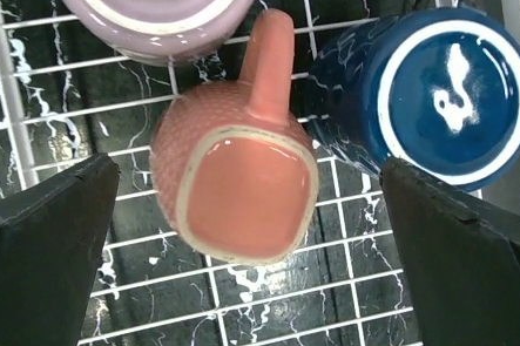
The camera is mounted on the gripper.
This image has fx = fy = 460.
(1) In 'from the camera, the dark blue mug is on the ___ of the terracotta cup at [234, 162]', which option is correct, left or right?
Solution: Right.
(2) Suppose the dark blue mug is to be moved into the terracotta cup's column of the photo. Is the needed shift toward the right?
Solution: No.
